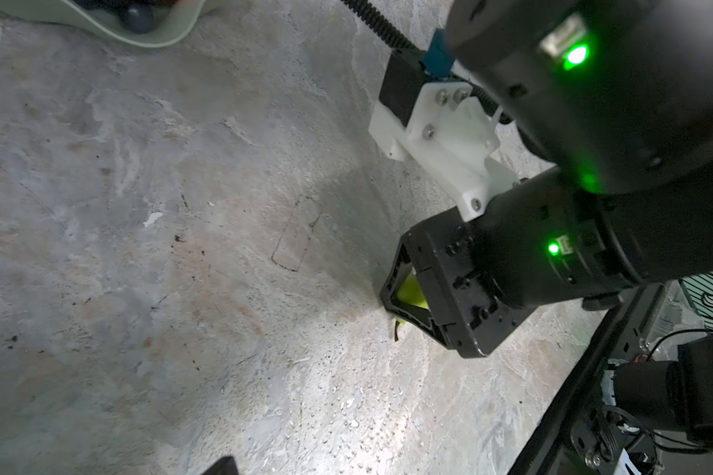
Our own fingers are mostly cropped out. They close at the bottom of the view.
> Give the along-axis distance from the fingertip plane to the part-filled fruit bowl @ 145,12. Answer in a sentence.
Looking down the gripper's axis, the fingertips are behind the part-filled fruit bowl @ 145,12 by 18 centimetres.
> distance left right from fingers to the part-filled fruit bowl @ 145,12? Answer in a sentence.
In the left-right direction, the part-filled fruit bowl @ 145,12 is displaced from the claw by 14 centimetres to the left.
